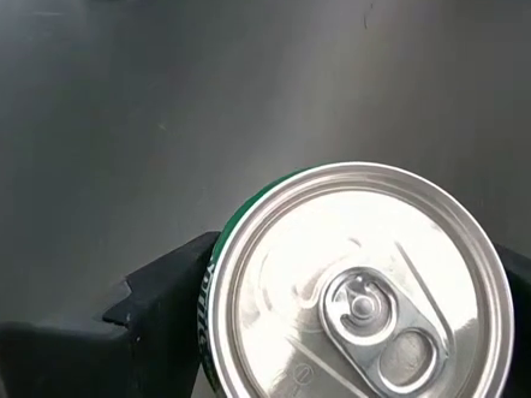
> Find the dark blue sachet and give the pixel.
I can't find the dark blue sachet in this picture.
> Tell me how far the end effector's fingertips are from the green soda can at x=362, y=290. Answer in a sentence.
I'd put it at 0.037 metres.
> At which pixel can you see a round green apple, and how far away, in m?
I don't see a round green apple.
